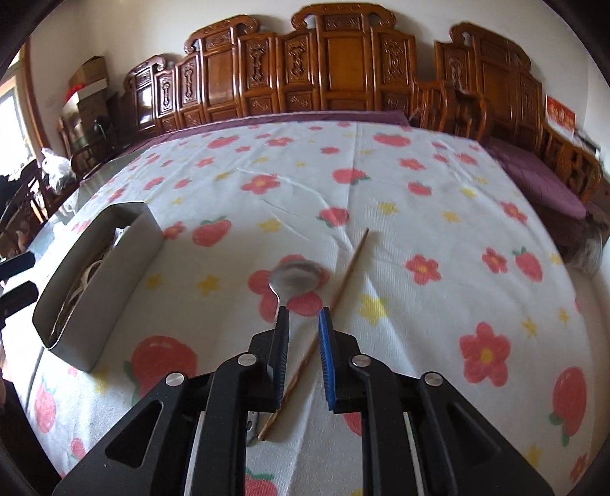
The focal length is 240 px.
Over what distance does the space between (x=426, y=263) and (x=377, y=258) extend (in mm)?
49

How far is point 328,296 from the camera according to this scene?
18.8 centimetres

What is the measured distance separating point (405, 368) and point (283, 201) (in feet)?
0.745

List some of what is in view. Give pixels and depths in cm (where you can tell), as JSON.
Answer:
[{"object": "wooden chopstick", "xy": [336, 301], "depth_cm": 18.4}, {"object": "purple cushion", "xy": [534, 171]}, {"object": "metal spoon", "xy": [296, 276], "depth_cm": 20.3}, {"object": "white cloth", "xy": [419, 190], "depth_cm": 27.9}]

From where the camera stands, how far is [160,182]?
38.7cm

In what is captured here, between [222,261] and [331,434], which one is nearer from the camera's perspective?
[331,434]

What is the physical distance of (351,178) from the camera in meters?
0.308

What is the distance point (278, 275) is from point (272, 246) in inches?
1.56

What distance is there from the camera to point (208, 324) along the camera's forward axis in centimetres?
17.9

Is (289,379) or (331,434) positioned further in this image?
(289,379)

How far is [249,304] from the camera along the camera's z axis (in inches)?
7.47

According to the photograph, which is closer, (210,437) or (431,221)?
(210,437)

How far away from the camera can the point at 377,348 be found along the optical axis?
6.06 inches

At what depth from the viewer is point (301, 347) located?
0.161m

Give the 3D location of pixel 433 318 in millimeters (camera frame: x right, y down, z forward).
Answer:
(104, 48, 162)

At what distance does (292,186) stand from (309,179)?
1.07 inches

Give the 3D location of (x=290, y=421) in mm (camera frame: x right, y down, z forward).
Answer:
(-8, 106, 125)

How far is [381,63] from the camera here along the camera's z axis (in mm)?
789
